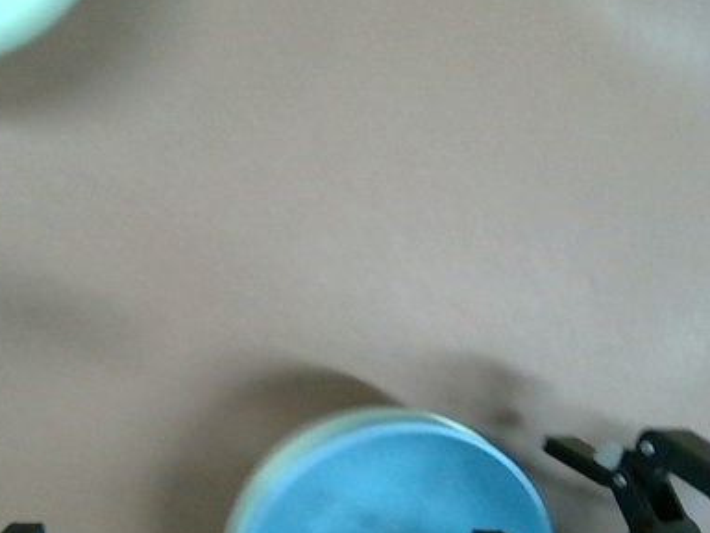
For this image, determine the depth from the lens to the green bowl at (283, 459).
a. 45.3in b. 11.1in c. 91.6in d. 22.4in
b
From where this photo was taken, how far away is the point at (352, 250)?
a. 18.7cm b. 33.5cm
b
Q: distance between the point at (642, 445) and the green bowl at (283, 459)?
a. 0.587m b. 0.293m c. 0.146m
c
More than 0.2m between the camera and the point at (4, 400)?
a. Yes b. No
a
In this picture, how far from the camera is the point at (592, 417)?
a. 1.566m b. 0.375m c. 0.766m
b
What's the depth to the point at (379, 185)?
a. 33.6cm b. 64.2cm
a
